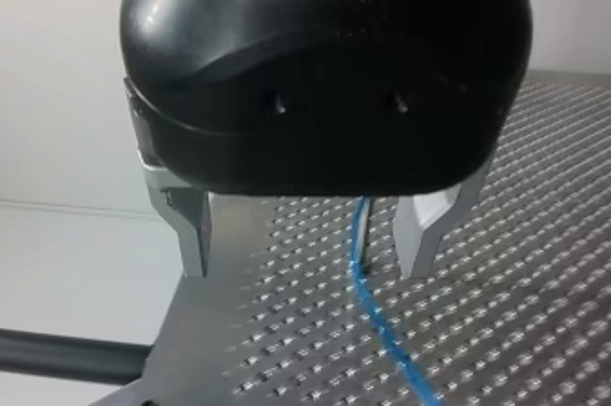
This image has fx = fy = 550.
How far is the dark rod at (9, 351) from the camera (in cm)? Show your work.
Actual span ≈ 2.7 cm
Opposite edges: (7, 370), (12, 330)
Span in the image = √((12 − 7)² + (370 − 330)²) = 40 px
Depth = focal length × actual span / span in the image = 550 × 2.7 / 40 = 37.1 cm
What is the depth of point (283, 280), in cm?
40.9
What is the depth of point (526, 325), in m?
0.378
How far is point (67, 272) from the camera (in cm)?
146.3
